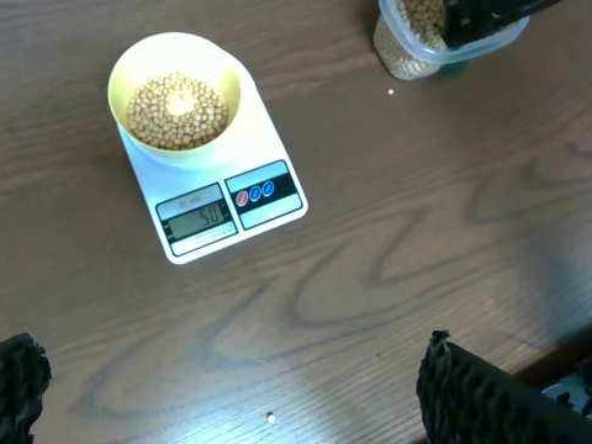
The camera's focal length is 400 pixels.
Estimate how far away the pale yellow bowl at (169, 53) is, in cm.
37.8
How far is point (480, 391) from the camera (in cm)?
7.4
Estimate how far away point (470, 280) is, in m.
0.424
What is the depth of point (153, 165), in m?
0.397
